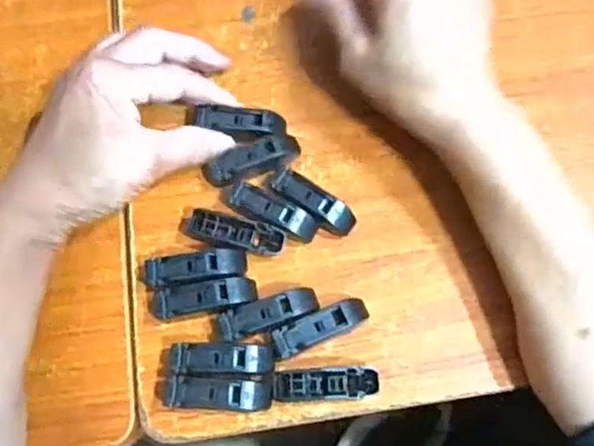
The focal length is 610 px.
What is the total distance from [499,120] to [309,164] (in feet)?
0.38

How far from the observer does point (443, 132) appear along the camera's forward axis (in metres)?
0.32

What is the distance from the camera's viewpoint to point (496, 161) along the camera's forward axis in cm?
31.5

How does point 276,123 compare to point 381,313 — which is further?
point 276,123

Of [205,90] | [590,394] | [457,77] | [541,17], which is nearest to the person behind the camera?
[590,394]

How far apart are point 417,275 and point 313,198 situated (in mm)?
76

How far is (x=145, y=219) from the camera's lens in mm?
369

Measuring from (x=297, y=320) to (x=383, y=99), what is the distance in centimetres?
13.1

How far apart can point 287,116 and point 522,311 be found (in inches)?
7.23

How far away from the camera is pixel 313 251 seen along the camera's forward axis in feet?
1.18

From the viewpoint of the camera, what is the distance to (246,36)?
41.0 centimetres

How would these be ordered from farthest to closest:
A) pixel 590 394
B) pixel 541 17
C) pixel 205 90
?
1. pixel 541 17
2. pixel 205 90
3. pixel 590 394

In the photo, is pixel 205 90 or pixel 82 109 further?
pixel 205 90

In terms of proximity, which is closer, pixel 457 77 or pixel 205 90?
pixel 457 77

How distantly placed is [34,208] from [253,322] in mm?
125

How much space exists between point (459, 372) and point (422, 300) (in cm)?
4.5

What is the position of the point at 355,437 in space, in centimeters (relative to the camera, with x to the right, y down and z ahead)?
(4.5, 16.5, 46.7)

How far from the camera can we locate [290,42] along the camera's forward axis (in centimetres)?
40.6

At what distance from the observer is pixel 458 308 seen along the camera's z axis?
0.35 metres

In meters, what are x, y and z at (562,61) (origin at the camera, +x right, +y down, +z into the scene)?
(0.176, -0.108, 0.398)

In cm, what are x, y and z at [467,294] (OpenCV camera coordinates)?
(9.9, 4.1, 34.8)

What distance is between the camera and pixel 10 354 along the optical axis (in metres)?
0.31

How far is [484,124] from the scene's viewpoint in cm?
32.0
